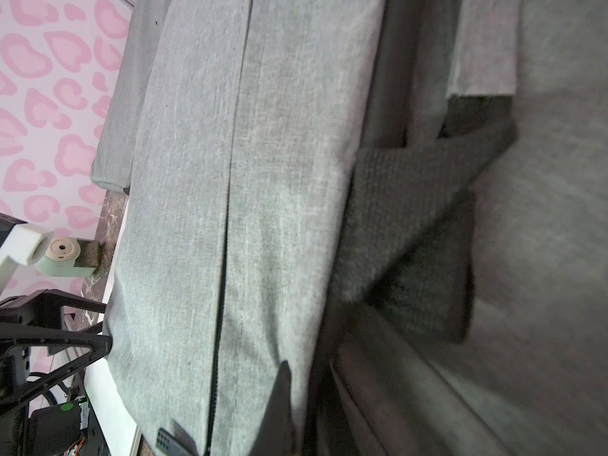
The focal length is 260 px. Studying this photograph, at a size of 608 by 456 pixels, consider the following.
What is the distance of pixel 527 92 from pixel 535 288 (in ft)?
0.15

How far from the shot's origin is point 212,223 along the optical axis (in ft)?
0.46

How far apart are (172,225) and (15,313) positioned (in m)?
0.18

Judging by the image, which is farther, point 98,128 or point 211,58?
point 98,128

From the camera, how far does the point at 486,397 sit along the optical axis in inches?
2.93

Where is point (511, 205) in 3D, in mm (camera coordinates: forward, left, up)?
(68, -54, 6)

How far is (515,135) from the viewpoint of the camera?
6.7cm

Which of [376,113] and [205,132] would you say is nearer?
[376,113]

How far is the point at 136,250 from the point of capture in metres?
0.23

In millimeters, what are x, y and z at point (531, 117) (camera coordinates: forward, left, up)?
(67, -59, 27)

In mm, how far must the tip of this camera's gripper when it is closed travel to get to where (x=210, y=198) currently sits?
98

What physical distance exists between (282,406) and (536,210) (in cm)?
8.2

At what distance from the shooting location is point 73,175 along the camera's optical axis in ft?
1.94

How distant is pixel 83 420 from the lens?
382 millimetres

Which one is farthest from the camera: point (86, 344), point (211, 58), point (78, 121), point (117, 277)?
point (78, 121)

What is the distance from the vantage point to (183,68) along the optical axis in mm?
192

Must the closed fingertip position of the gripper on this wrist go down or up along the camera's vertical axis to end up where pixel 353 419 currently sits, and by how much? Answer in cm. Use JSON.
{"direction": "down", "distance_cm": 1.8}

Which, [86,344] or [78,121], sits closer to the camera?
[86,344]

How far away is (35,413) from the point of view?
365 millimetres

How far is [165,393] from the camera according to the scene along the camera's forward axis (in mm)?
152

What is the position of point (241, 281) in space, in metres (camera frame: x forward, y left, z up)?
(0.122, 0.030, -0.024)

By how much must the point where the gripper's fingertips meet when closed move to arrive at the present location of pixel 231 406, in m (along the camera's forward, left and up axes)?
(0.031, 0.035, -0.032)

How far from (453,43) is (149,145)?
24.3 centimetres

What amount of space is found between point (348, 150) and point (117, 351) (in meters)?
0.28

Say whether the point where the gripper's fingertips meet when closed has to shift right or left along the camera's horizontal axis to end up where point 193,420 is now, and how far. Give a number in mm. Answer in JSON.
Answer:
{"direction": "left", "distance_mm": 58}

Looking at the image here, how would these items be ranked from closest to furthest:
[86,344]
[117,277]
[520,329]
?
[520,329] → [86,344] → [117,277]

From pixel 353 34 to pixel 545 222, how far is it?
71mm
